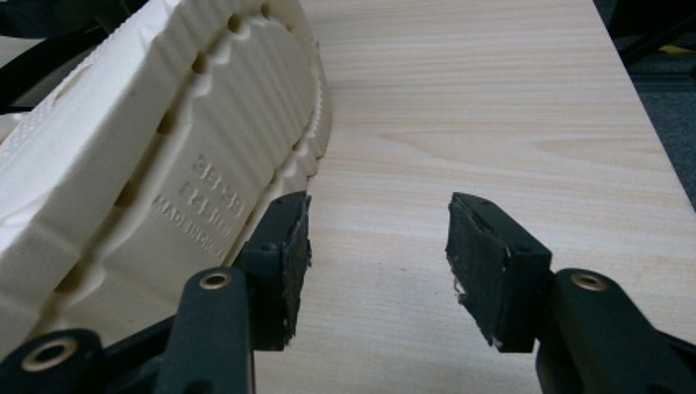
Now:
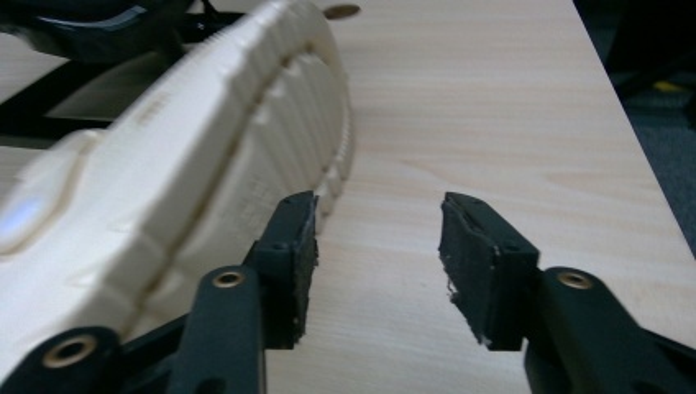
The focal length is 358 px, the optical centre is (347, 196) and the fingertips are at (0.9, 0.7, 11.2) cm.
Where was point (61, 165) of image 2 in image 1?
out of view
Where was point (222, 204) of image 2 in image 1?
[157, 189]
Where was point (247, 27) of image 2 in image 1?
out of view
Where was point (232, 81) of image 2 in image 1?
[155, 43]
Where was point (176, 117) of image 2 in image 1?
[91, 89]
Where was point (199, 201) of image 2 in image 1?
[126, 186]
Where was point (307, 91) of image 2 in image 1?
[264, 59]
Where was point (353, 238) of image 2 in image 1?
[327, 221]
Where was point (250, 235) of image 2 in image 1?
[199, 223]
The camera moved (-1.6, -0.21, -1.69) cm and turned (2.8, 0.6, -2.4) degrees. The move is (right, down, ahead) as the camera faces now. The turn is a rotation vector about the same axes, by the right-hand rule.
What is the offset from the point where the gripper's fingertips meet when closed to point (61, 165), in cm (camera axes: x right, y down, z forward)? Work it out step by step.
Match in image 1: out of view, so can't triangulate
Depth by eye ≈ 13.0 cm
Right of the camera = (x − centre x) × depth ÷ focal length = (61 − 347) × 13.0 ÷ 358 = -10.4 cm
Down from the camera = (y − centre y) × depth ÷ focal length = (165 − 196) × 13.0 ÷ 358 = -1.1 cm
Offset = (right, down, depth) − fingertips = (-10.4, -1.1, 13.0) − (0.9, 0.7, 11.2) = (-11.3, -1.8, 1.8) cm
Between the fingers? no
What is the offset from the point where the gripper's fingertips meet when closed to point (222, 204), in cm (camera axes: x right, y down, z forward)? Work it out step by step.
Match in image 1: (157, 189)
Lens distortion: small
With the camera's turn undone = (157, 189) rotated by (-2.8, -0.6, 2.4) degrees = (152, 198)
Shift in x = 152 − 222 = -70 px
Pixels from centre = 152 − 347 = -195 px
Depth = (focal length × move right − pixels from centre × move ahead) ÷ shift = (358 × (-1.6) − (-195) × (-1.69)) ÷ (-70) = (-572.8 − 329.55) ÷ (-70) = -902.35 ÷ (-70) = 12.9 cm
Right of the camera = (x − centre x) × depth ÷ focal length = (222 − 347) × 12.9 ÷ 358 = -4.5 cm
Down from the camera = (y − centre y) × depth ÷ focal length = (204 − 196) × 12.9 ÷ 358 = 0.3 cm
Offset = (right, down, depth) − fingertips = (-4.5, 0.3, 12.9) − (0.9, 0.7, 11.2) = (-5.4, -0.4, 1.7) cm
Between the fingers? no
